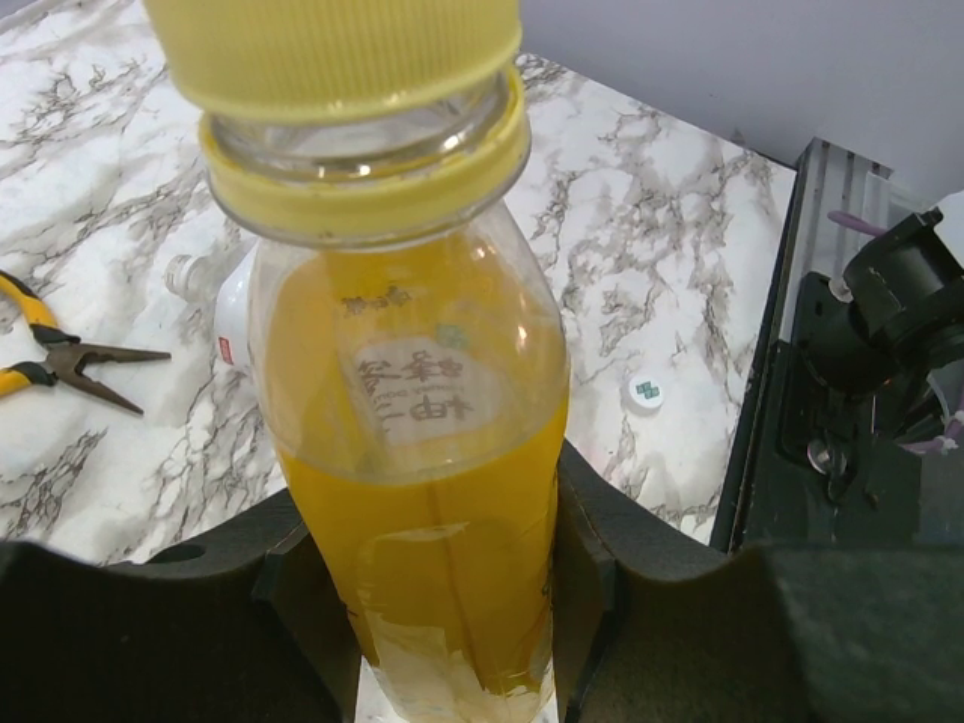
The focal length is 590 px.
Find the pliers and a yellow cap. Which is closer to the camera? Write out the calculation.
Pliers: at (68, 354), depth ~ 36.9 cm
Yellow cap: at (282, 61), depth ~ 4.8 cm
Depths: 4.8 < 36.9
Closer: yellow cap
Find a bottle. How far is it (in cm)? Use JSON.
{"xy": [366, 127], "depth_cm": 5.4}
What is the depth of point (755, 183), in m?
0.60
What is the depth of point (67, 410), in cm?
36.2
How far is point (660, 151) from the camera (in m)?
0.60
